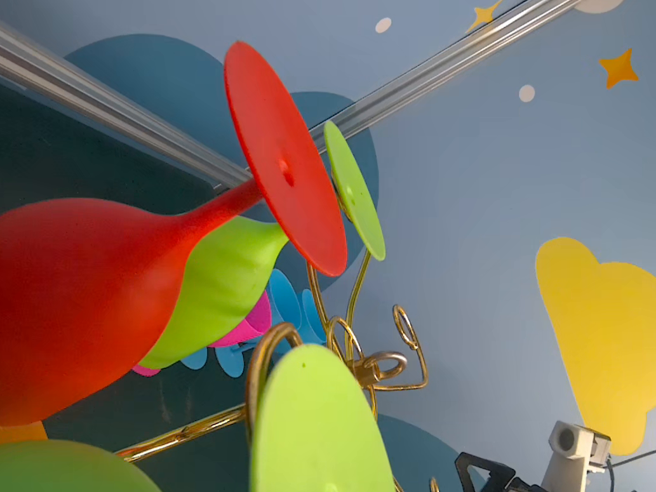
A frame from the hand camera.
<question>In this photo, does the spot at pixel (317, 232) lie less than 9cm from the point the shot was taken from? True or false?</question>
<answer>false</answer>
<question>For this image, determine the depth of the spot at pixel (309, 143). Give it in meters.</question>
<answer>0.176m</answer>
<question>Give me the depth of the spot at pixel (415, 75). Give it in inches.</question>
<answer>32.1in</answer>
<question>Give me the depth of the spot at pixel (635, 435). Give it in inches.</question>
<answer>26.0in</answer>
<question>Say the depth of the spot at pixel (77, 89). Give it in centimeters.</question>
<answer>50.7cm</answer>
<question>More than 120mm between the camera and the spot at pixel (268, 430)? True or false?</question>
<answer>false</answer>
